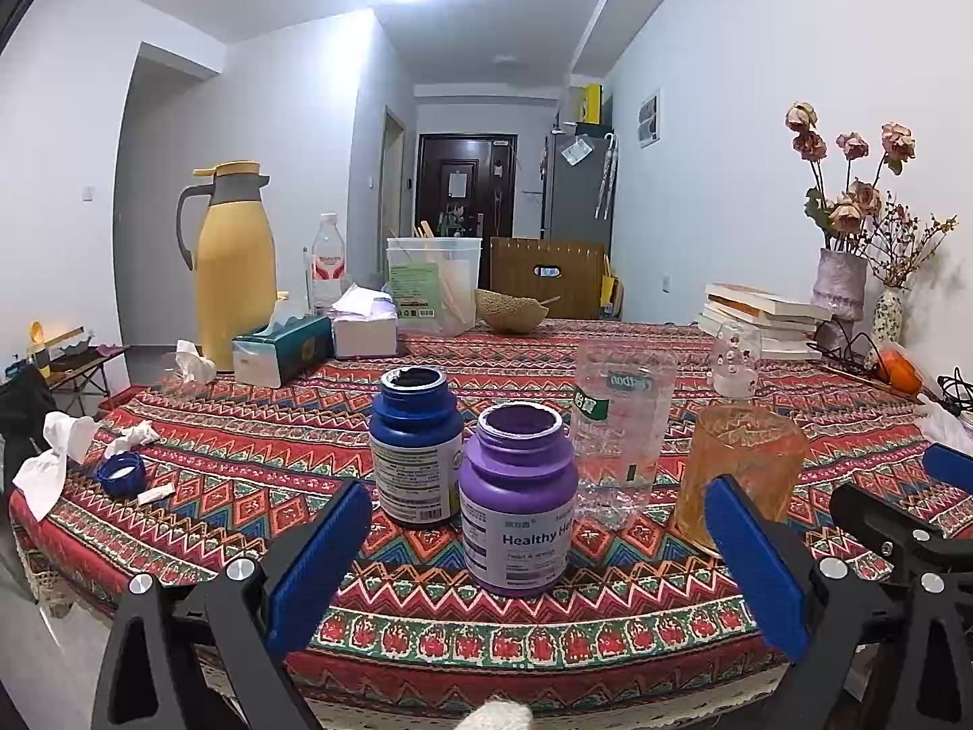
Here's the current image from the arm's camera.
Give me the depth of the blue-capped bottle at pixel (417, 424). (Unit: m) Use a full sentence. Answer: Relative to the camera, the blue-capped bottle at pixel (417, 424) sits at a depth of 0.240 m.
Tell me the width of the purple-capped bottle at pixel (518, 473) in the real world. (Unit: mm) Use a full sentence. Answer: The estimated width of the purple-capped bottle at pixel (518, 473) is 57 mm.
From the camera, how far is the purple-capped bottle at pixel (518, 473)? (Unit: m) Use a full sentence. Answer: Looking through the camera, the purple-capped bottle at pixel (518, 473) is about 0.187 m away.
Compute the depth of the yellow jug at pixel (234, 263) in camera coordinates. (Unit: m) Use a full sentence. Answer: Relative to the camera, the yellow jug at pixel (234, 263) sits at a depth of 0.460 m.
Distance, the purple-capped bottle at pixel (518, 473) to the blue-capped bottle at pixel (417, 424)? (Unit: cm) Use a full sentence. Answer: The vector from the purple-capped bottle at pixel (518, 473) to the blue-capped bottle at pixel (417, 424) has a length of 8.3 cm.
